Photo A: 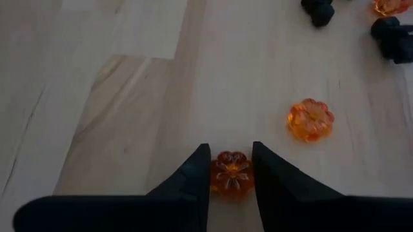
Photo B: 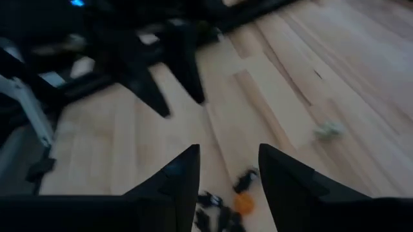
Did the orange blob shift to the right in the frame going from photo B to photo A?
yes
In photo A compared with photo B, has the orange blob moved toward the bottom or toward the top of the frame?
toward the top
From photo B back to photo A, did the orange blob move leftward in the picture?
no
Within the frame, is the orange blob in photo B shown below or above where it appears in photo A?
below
